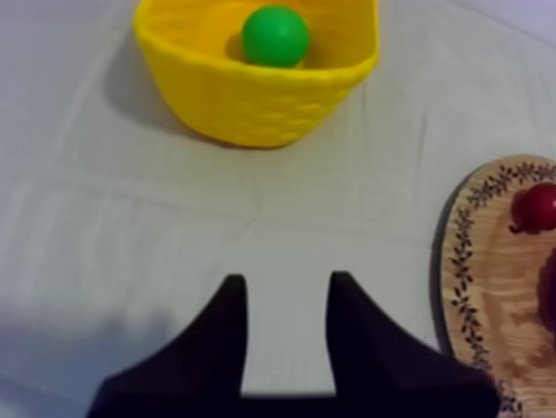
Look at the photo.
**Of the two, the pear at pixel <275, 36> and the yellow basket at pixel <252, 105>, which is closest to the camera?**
the yellow basket

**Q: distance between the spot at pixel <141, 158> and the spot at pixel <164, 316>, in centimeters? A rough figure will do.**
14cm

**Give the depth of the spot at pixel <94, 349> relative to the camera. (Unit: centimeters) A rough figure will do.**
30cm

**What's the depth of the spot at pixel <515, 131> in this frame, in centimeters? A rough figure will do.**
46cm

